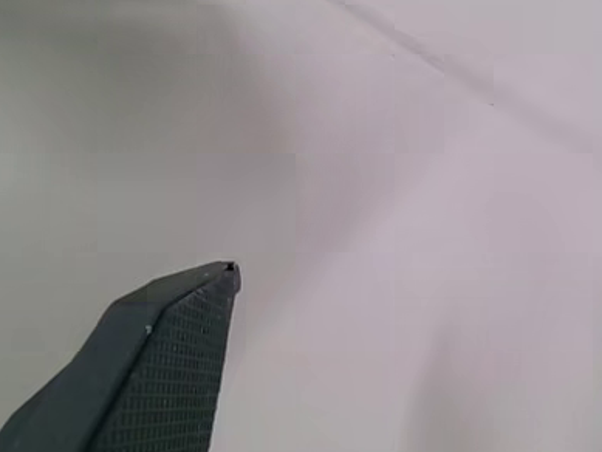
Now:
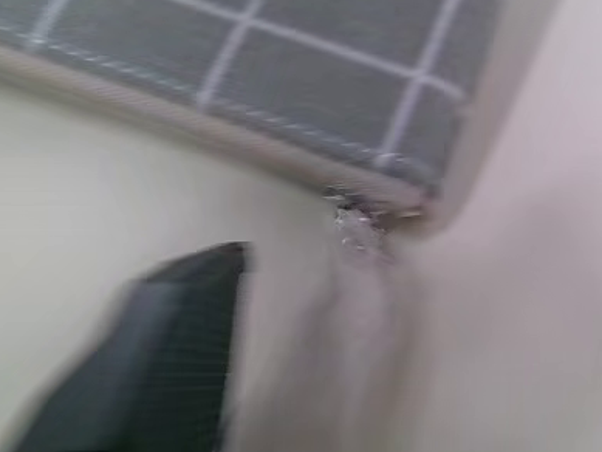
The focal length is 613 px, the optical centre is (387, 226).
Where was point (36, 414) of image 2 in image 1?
on the gripper
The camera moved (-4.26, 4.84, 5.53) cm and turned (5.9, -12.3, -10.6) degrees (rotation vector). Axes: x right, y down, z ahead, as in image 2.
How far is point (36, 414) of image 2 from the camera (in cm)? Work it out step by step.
In image 1: it moves with the camera, so can't triangulate
Depth by eye: about 6.2 cm
